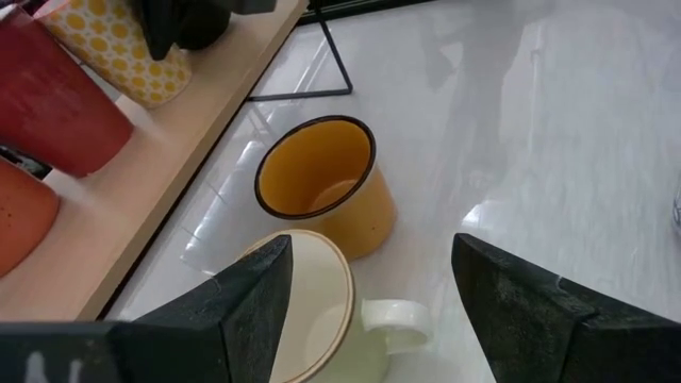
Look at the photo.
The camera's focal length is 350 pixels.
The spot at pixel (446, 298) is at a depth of 286 millimetres.
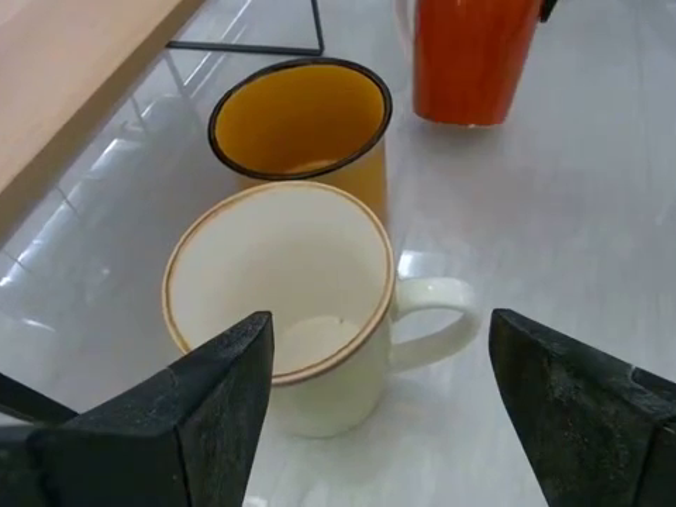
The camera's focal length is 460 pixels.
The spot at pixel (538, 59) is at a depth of 440 millimetres.
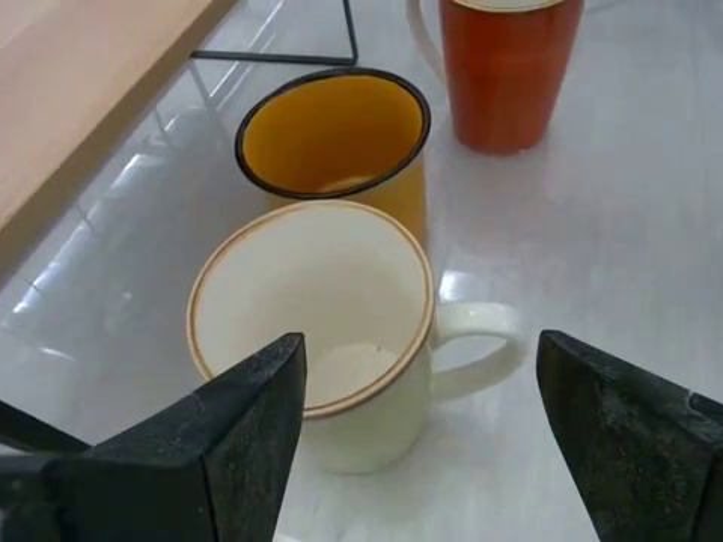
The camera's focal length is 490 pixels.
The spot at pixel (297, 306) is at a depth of 186 millimetres.
